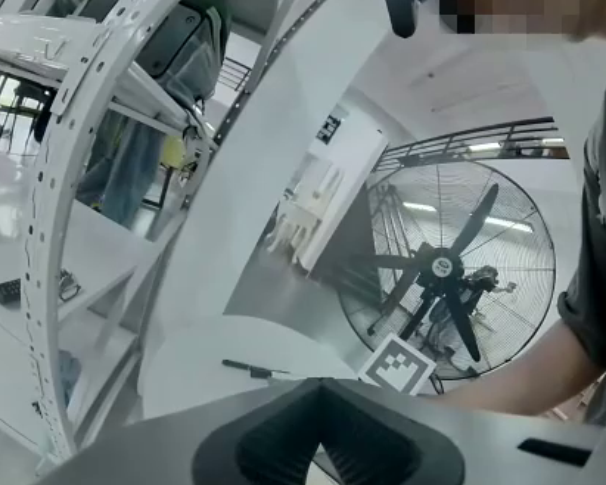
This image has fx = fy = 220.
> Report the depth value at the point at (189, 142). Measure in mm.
About 390 mm from the camera.
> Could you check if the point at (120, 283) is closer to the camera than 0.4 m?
No
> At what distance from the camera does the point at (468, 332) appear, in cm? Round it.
The point at (468, 332) sits about 59 cm away.
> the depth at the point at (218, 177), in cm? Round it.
Approximately 60 cm.
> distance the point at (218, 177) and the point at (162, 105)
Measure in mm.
Looks like 290 mm.
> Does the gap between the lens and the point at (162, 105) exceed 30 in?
No
